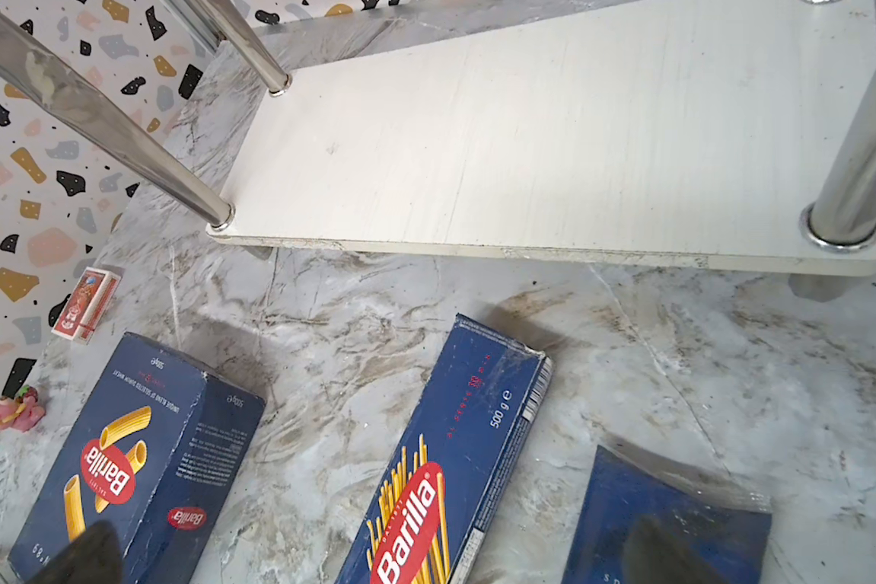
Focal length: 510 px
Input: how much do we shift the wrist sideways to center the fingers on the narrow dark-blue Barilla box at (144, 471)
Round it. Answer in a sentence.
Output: To be in line with the narrow dark-blue Barilla box at (144, 471), the fingertips should slide 0.18 m to the left.
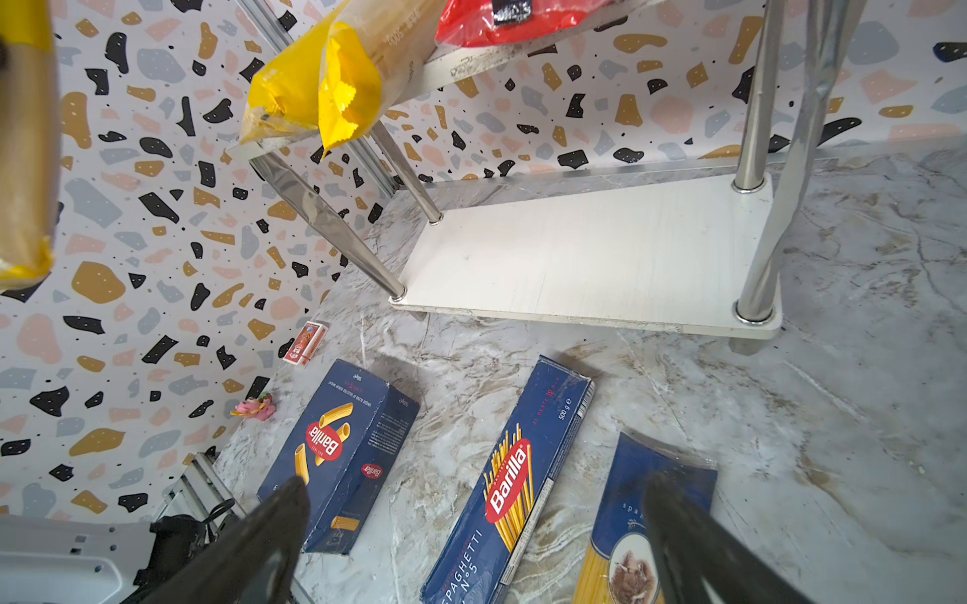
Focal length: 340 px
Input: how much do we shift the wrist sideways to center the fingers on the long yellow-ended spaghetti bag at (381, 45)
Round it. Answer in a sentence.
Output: To be in line with the long yellow-ended spaghetti bag at (381, 45), the fingertips should slide 0.05 m to the left.
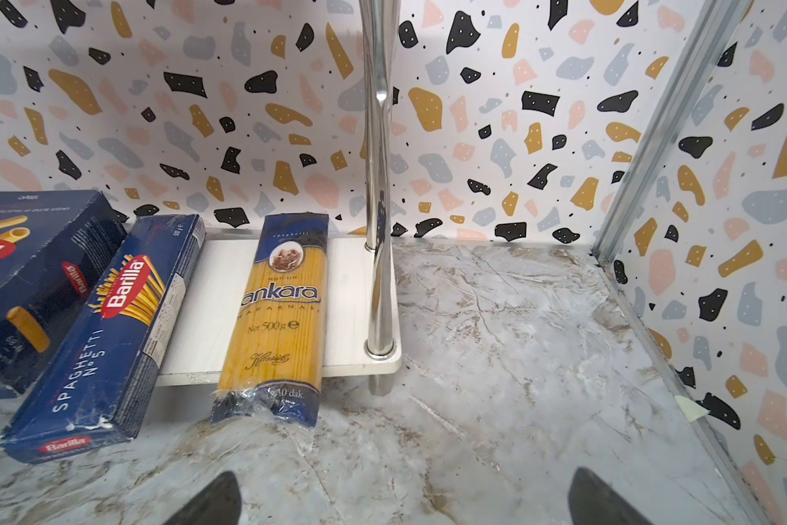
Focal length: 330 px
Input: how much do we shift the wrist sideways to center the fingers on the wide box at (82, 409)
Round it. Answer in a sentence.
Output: To be in line with the wide box at (82, 409), the fingertips should slide 0.22 m to the left.
